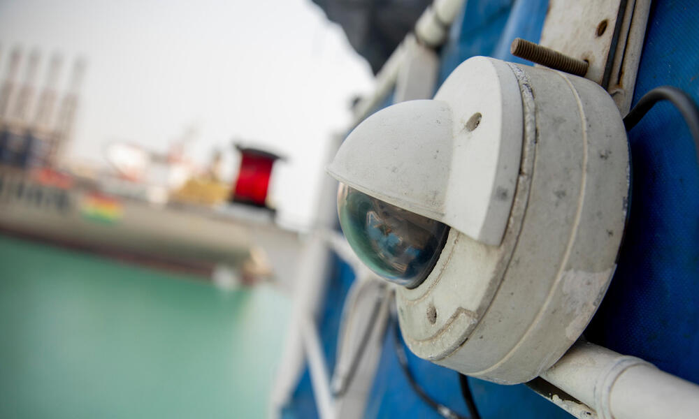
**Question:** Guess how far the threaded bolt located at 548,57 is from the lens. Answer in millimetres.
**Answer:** Approximately 238 mm.

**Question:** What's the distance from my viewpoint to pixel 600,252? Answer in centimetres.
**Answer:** Close to 19.2 cm.

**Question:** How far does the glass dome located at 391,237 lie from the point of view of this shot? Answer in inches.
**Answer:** It's about 9.4 in away.

